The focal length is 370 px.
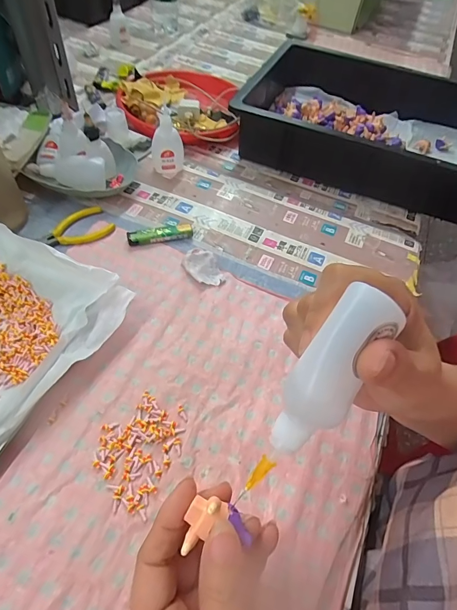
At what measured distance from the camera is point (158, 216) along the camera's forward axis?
506 mm

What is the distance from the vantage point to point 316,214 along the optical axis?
21.03 inches

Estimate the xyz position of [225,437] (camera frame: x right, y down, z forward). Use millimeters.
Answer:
(-3, 119, 336)

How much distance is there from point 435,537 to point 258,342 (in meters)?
0.23

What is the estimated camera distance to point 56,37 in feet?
1.89

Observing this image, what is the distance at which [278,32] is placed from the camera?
42.07 inches

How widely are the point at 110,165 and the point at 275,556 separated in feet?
1.64

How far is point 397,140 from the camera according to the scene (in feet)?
2.14

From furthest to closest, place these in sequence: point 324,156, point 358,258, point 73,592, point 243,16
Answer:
point 243,16 → point 324,156 → point 358,258 → point 73,592

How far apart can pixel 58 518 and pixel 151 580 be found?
0.539 feet

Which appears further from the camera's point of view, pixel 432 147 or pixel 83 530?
pixel 432 147

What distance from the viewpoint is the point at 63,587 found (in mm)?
269

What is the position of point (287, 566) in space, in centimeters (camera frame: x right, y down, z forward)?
(4.5, 19.8, 28.4)

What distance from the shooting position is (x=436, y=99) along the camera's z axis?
72.2 cm

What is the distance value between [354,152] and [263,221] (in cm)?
17.3

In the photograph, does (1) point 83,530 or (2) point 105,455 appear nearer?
(1) point 83,530

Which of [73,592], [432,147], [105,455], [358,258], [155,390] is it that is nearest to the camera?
[73,592]

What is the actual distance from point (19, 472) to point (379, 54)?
130.1 cm

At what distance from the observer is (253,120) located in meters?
0.57

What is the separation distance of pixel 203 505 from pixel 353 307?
0.12 metres

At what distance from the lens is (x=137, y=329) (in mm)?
396

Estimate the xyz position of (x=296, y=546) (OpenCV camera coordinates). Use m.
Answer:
(0.053, 0.189, 0.293)

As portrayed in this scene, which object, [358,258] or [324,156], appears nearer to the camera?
[358,258]
